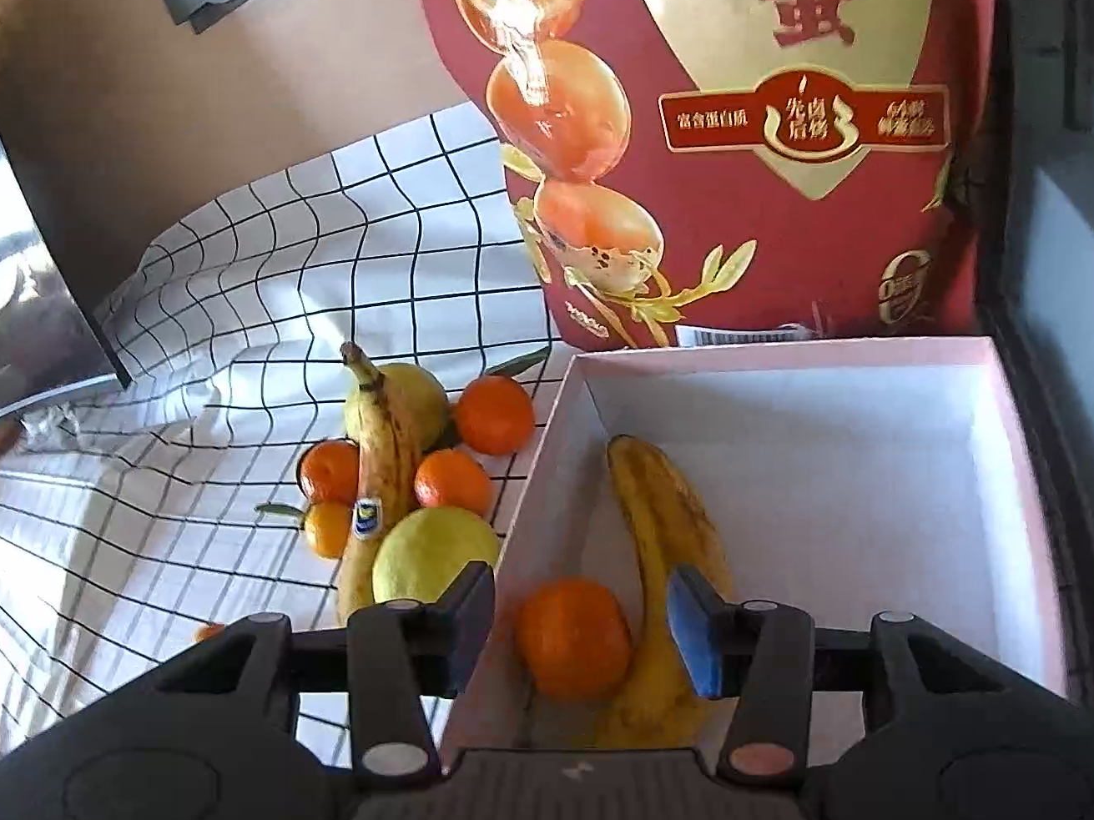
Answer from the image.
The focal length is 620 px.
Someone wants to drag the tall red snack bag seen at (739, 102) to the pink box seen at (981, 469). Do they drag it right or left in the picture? right
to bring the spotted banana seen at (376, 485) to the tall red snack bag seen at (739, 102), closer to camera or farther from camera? closer
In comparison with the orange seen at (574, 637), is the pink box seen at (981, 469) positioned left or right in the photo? right
